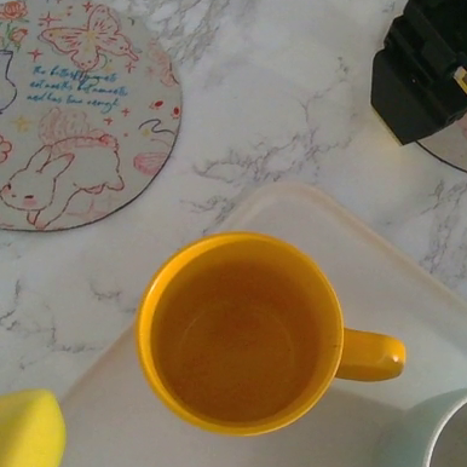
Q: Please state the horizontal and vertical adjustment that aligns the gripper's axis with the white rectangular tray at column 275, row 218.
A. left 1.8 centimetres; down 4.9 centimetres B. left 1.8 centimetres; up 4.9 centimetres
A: A
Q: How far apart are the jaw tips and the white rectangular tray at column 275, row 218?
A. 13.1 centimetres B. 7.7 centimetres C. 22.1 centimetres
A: C
